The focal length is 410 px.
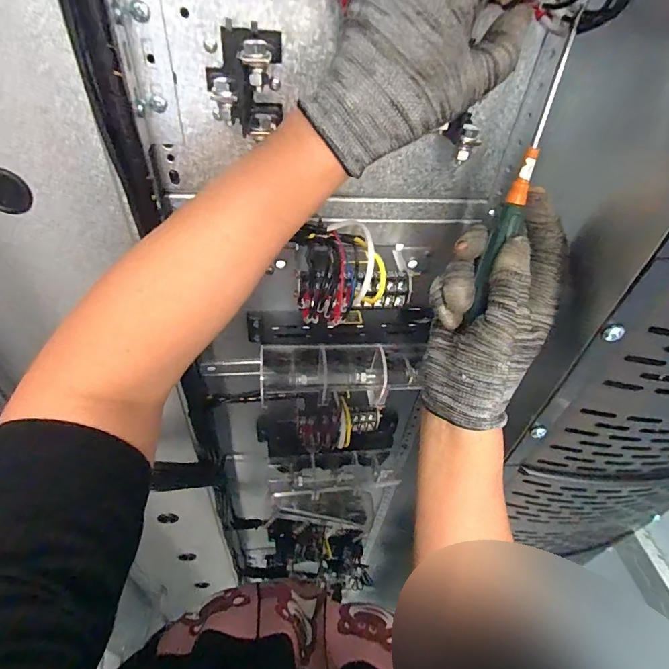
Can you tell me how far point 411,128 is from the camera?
22.6 cm

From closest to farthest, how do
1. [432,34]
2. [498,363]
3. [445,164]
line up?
[432,34] → [498,363] → [445,164]

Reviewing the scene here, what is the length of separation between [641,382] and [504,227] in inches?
5.07

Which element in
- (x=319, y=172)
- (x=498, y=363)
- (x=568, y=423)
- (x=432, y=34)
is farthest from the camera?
(x=568, y=423)

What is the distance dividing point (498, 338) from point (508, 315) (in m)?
0.02

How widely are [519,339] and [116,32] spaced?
0.30 metres

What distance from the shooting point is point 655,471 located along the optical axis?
332mm

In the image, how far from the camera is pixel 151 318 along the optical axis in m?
0.24

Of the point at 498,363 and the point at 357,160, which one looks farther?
the point at 498,363

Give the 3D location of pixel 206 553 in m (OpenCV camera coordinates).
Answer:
(-0.272, 0.466, 0.869)

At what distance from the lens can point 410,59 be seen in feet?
0.66

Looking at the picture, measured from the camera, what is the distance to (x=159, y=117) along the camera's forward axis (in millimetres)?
286

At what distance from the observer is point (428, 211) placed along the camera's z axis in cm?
36.3

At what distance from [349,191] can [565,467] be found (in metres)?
0.28

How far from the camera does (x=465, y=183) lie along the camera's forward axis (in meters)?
0.35

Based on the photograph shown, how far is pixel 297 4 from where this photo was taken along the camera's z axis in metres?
0.25

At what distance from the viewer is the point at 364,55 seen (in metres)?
0.21

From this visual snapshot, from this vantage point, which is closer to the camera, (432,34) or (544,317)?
(432,34)

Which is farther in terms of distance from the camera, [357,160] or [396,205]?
[396,205]

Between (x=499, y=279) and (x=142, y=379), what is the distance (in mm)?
236

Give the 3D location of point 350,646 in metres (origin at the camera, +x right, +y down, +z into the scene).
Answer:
(0.010, 0.200, 0.262)

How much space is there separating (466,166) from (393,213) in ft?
0.23

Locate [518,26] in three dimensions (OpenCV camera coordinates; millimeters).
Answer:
(99, -165, 220)
